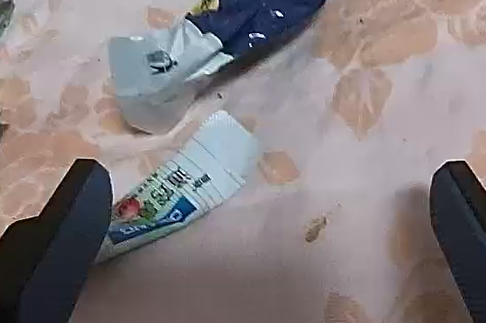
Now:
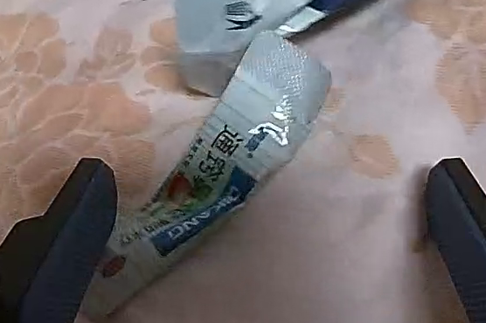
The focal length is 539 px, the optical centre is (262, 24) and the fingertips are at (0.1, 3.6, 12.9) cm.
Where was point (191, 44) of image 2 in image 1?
[124, 88]
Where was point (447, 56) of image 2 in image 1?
[343, 80]
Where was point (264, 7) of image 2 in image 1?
[180, 54]
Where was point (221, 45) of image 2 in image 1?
[149, 88]
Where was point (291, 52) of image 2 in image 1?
[213, 94]
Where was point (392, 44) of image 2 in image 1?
[298, 78]
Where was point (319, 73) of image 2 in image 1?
[236, 108]
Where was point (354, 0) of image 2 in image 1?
[263, 44]
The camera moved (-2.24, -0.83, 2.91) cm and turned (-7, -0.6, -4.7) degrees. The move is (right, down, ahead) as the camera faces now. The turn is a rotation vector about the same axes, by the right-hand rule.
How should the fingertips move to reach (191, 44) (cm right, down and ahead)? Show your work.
Match in image 1: (124, 88)
Lens distortion: small
With the camera's turn undone = (124, 88) rotated by (7, 0.6, 4.7) degrees = (129, 11)
Parallax in x = 129 − 191 = -62 px
Pixels from centre = 129 − 262 = -133 px
Depth = (focal length × move right − pixels from centre × move ahead) ÷ parallax = (539 × (-2.24) − (-133) × 2.91) ÷ (-62) = (-1207.36 − (-387.03)) ÷ (-62) = -820.33 ÷ (-62) = 13.2 cm
Right of the camera = (x − centre x) × depth ÷ focal length = (191 − 262) × 13.2 ÷ 539 = -1.7 cm
Down from the camera = (y − centre y) × depth ÷ focal length = (44 − 24) × 13.2 ÷ 539 = 0.5 cm
Offset = (right, down, depth) − fingertips = (-1.7, 0.5, 13.2) − (0.1, 3.6, 12.9) = (-1.8, -3.1, 0.3) cm
Between the fingers? no
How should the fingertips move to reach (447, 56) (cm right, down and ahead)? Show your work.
Match in image 1: (343, 80)
Lens distortion: small
With the camera's turn undone = (343, 80) rotated by (7, 0.6, 4.7) degrees = (346, 21)
Parallax in x = 346 − 447 = -101 px
Pixels from centre = 346 − 262 = 84 px
Depth = (focal length × move right − pixels from centre × move ahead) ÷ parallax = (539 × (-2.24) − 84 × 2.91) ÷ (-101) = (-1207.36 − 244.44) ÷ (-101) = -1451.8 ÷ (-101) = 14.4 cm
Right of the camera ≈ 5.2 cm
Down from the camera ≈ 0.9 cm
Offset = (right, down, depth) − fingertips = (5.2, 0.9, 14.4) − (0.1, 3.6, 12.9) = (5.1, -2.7, 1.5) cm
Between the fingers? no
